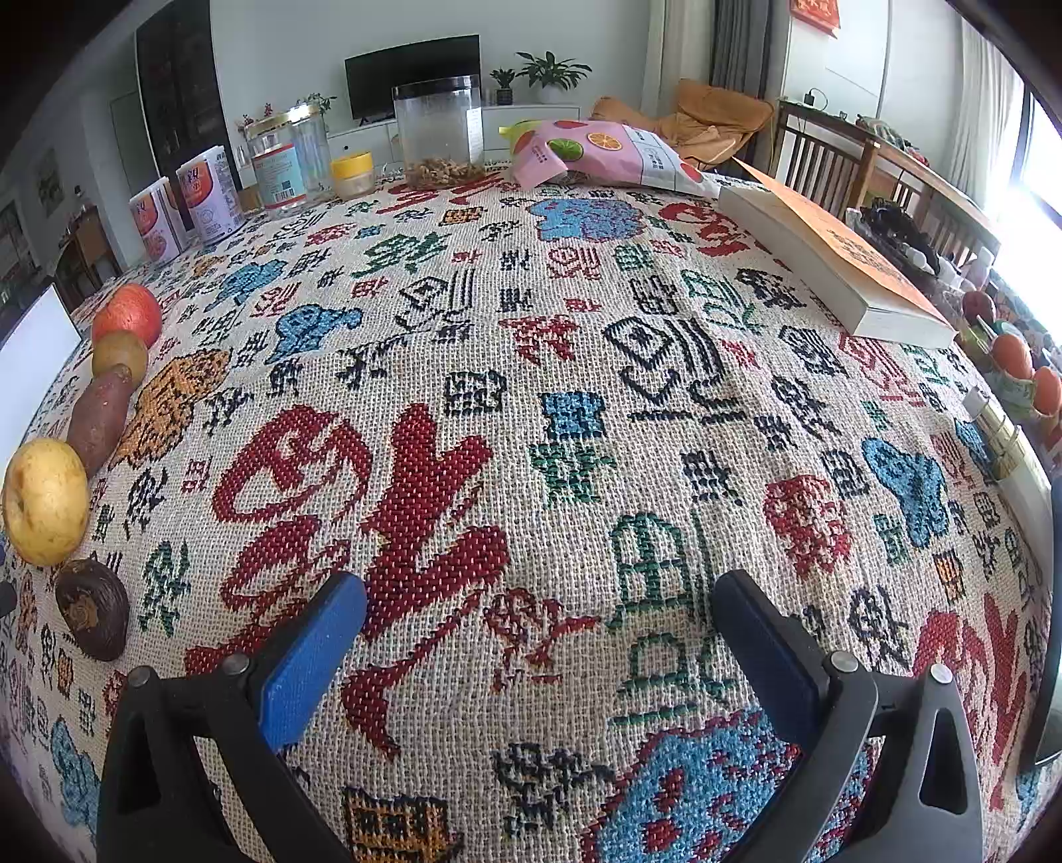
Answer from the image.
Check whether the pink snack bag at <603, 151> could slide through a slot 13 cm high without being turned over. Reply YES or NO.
YES
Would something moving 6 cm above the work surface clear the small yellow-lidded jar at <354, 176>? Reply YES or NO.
YES
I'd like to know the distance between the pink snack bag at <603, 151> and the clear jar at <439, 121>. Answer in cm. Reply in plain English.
~15.3 cm
